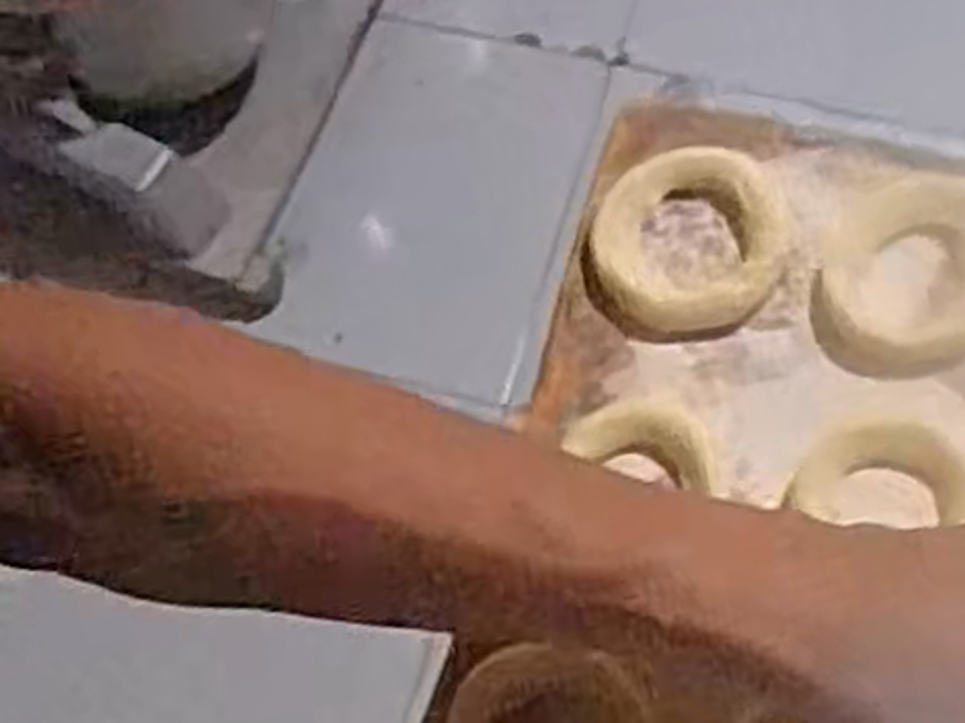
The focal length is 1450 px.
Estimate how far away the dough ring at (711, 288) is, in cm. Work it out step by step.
Edges: (582, 244), (787, 244)
Actual size: about 6.7 cm
Apparent size = 787 - 582 = 205 px
Depth = focal length * actual size / apparent size = 1450 * 6.7 / 205 = 47.4 cm
